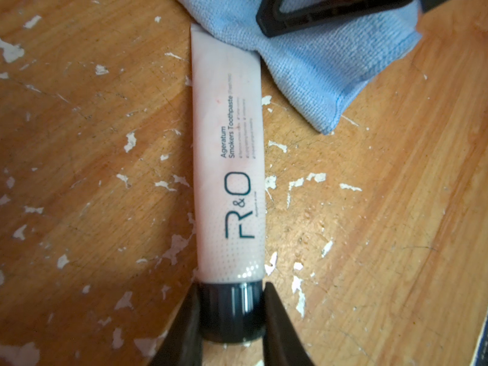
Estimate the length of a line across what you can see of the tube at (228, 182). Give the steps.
Actual size ~ 14.8 cm
Opposite edges: (226, 43), (232, 343)
Size in the image = sqrt((232 - 226)**2 + (343 - 43)**2) = 300 px
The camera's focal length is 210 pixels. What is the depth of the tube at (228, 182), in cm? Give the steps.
Distance from the camera = focal length * actual size / size in the image = 210 * 14.8 / 300 = 10.4 cm
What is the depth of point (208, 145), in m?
0.106
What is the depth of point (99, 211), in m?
0.106
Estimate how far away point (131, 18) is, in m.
0.130
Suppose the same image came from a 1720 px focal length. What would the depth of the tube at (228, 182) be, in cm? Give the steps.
Distance from the camera = focal length * actual size / size in the image = 1720 * 14.8 / 300 = 84.9 cm
